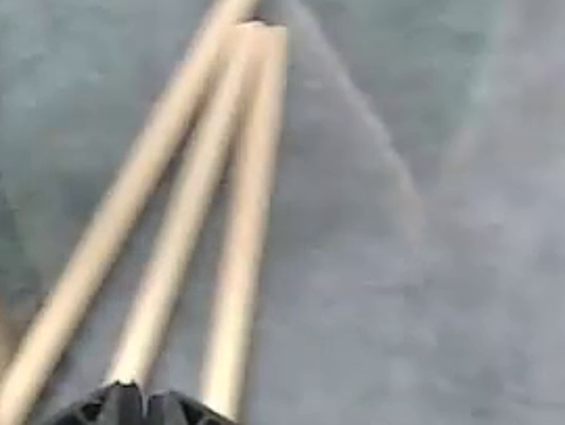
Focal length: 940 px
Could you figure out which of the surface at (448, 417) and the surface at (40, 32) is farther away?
The surface at (40, 32)
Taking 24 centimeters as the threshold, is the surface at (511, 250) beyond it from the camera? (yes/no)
No
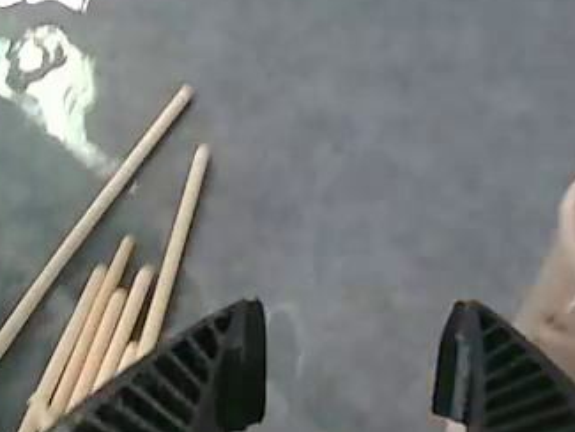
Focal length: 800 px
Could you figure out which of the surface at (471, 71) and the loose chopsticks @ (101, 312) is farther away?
The surface at (471, 71)
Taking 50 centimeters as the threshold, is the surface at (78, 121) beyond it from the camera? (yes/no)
No
